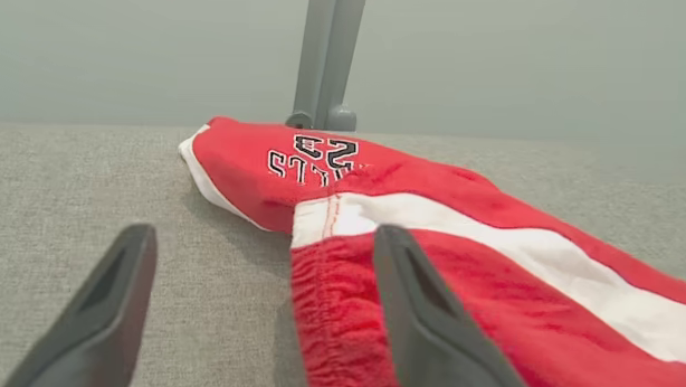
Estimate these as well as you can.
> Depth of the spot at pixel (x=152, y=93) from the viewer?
About 59.6 cm.
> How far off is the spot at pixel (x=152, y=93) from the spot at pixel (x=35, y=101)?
About 12.9 cm.
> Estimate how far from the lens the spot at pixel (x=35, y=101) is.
About 56.0 cm.
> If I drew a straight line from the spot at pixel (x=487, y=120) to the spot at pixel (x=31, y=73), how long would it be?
About 55.7 cm.
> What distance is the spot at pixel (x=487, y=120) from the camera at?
About 75.3 cm.
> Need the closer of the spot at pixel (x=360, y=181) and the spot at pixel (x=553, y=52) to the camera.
The spot at pixel (x=360, y=181).
